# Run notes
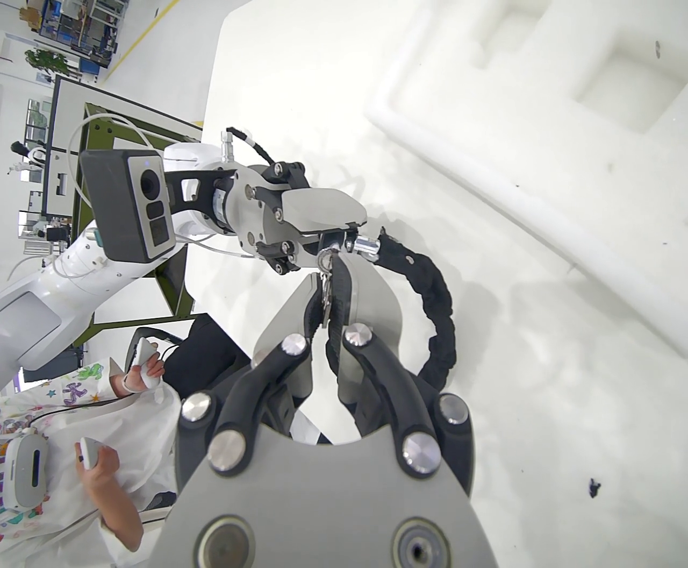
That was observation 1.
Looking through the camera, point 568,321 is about 7 inches away.
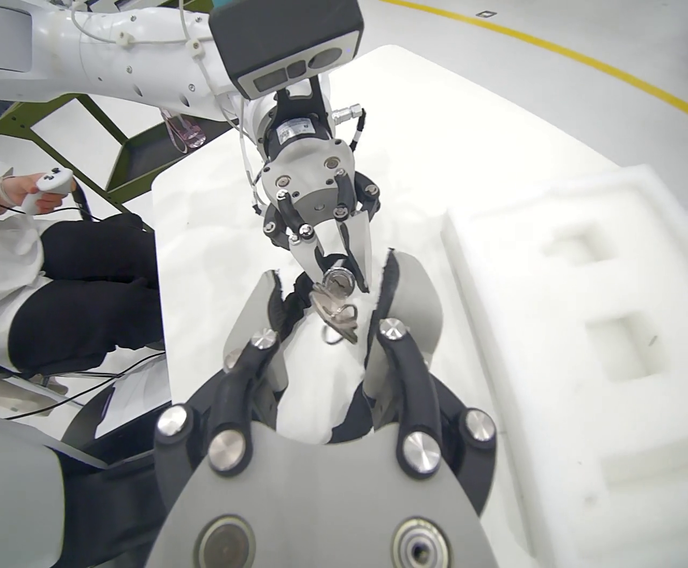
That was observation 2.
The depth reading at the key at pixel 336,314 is 6 inches.
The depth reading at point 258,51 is 5 inches.
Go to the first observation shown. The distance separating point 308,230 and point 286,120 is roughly 11 inches.
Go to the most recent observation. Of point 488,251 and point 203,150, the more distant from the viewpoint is point 203,150.
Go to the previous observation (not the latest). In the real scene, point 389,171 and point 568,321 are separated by 8 inches, point to point.
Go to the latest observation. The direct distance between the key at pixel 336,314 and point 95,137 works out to 125 inches.
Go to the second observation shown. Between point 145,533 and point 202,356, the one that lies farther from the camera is point 145,533.
